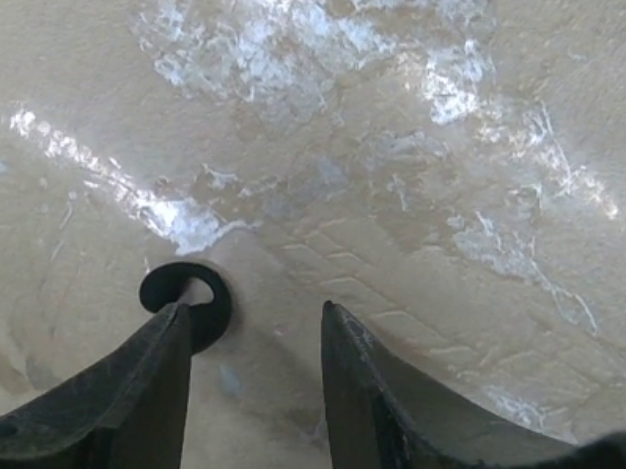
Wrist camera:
Depth reading at the spot at pixel 354,304? I need it in cm.
17.4 cm.
Work out how far the spot at pixel 175,420 is from the camera's viewpoint. I need it in cm.
11.6 cm.
What's the distance between the spot at pixel 329,51 and the spot at pixel 175,420? I need it in cm.
10.3 cm.
Estimate the distance from the camera to the spot at pixel 535,191. I need it in cm.
16.5 cm.
